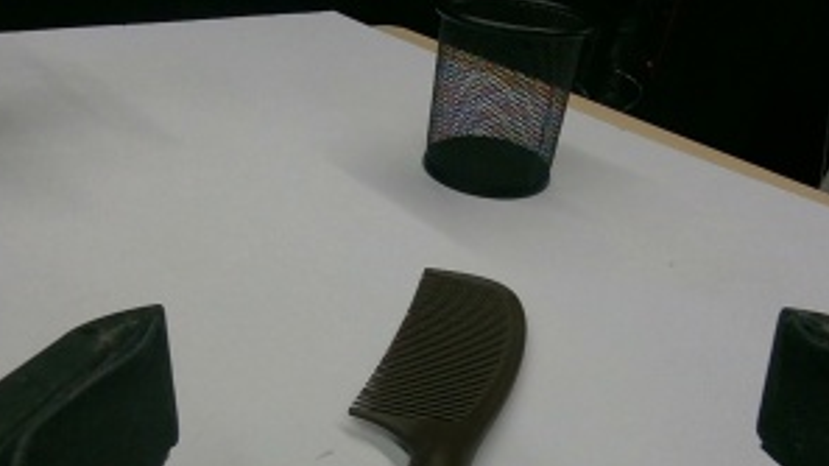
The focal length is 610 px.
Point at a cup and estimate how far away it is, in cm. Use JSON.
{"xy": [512, 37], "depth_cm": 31.2}
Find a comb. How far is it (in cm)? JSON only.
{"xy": [442, 380], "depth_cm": 22.5}
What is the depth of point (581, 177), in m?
0.404
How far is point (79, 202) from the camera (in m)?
0.314
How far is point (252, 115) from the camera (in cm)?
43.1
